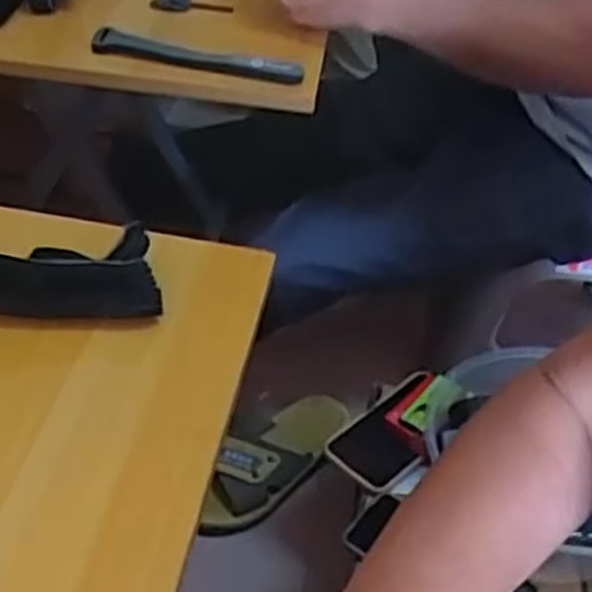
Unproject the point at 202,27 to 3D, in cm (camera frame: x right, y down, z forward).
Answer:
(-10.0, -28.4, 89.0)

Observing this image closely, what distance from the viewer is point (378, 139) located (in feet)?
4.499

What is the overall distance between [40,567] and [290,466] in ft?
2.058

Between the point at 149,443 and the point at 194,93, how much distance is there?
1.347ft

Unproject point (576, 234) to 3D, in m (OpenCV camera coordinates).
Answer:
(0.296, -0.064, 0.920)

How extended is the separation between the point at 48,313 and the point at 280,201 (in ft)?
3.306

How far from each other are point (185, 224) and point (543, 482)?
1.154m

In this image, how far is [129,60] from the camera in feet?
2.455

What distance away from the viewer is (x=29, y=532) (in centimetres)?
38.6

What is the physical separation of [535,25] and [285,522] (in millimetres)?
586

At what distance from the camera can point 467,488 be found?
0.333 m

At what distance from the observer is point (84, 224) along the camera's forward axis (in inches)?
22.69

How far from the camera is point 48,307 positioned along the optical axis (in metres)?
0.491

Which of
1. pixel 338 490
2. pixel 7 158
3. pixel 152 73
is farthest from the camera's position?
pixel 7 158

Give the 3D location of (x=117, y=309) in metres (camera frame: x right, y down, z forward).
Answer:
(-0.109, 0.008, 0.502)

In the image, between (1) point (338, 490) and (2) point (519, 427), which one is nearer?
(2) point (519, 427)

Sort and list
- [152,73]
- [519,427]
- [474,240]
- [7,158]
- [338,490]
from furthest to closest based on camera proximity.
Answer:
[7,158] → [338,490] → [474,240] → [152,73] → [519,427]

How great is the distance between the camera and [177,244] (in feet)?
1.853

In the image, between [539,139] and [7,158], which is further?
[7,158]

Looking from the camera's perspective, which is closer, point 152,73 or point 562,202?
point 152,73

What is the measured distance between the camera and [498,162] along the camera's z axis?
912mm

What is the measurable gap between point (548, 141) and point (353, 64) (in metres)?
0.675

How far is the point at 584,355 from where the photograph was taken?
1.158 feet
